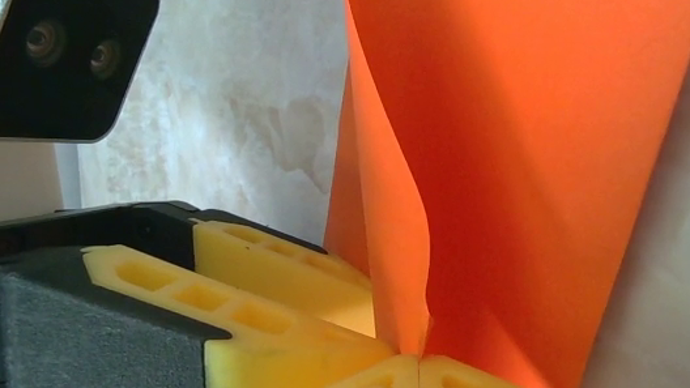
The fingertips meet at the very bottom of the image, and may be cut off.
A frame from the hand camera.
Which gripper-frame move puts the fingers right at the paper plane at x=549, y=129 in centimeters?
Go 2.2 centimetres to the right, 4.3 centimetres up and 1.6 centimetres forward.
